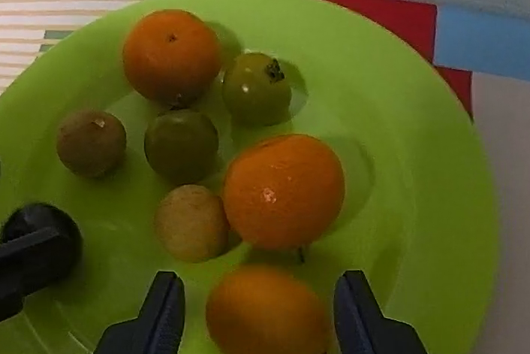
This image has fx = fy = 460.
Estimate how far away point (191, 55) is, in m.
0.18
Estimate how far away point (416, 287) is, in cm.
14.0
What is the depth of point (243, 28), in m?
0.20
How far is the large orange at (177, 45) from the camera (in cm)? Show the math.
Real span ≈ 3.8 cm
Opposite edges: (144, 96), (197, 17)
Span in the image = √((197 - 144)² + (96 - 17)²) = 95 px
Depth = focal length · real span / span in the image = 460 · 3.8 / 95 = 18.4 cm
